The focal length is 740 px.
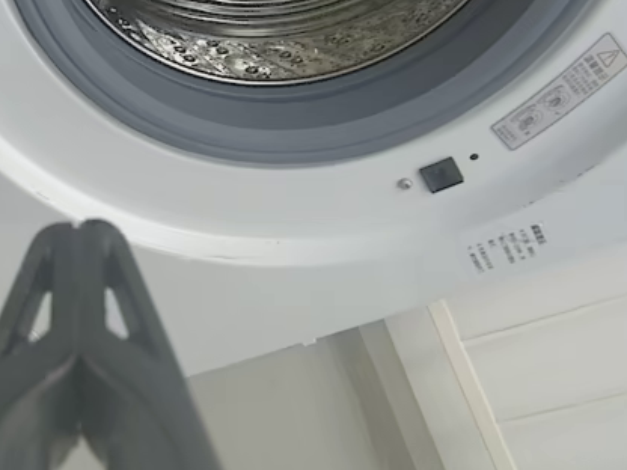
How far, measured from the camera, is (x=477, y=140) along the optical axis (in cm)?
52.0

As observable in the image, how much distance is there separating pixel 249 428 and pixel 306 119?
860 mm

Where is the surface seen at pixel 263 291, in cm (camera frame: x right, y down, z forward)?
(-4.0, 4.3, 57.3)

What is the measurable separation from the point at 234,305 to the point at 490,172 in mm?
203

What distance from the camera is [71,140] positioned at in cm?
48.8

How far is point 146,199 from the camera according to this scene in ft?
1.729

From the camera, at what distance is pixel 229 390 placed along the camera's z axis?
124.9cm

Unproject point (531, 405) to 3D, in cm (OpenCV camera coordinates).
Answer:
(53.3, 43.9, 215.4)

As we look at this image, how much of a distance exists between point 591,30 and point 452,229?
150mm

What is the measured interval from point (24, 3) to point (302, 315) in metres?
0.313

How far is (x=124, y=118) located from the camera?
1.584ft

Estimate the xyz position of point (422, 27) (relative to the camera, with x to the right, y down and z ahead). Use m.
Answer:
(0.066, -0.133, 0.505)

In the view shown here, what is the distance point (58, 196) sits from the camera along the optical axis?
504 mm

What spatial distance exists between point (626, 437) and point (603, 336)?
0.262m

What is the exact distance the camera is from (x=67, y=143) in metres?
0.489

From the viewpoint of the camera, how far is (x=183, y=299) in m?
0.576

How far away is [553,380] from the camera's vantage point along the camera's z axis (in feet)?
6.989

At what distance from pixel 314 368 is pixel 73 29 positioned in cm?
131.3
